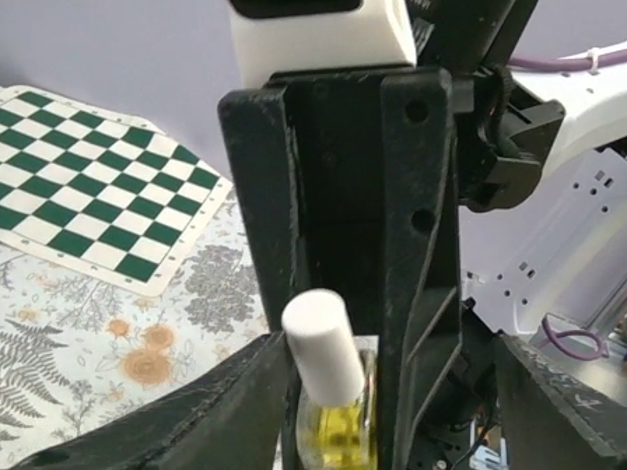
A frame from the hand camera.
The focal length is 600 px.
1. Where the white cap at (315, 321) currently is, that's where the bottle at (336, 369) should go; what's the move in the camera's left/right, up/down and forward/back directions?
Left: 0.004 m, up: 0.012 m, back: 0.005 m
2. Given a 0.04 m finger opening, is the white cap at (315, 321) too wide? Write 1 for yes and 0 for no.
0
